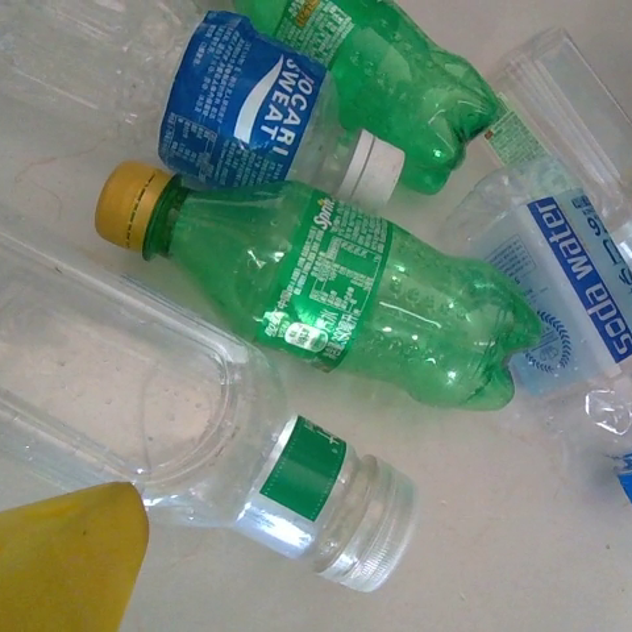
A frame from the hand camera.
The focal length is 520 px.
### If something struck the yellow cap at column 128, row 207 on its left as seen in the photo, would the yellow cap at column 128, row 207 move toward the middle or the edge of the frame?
The middle

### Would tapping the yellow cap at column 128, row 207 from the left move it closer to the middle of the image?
Yes

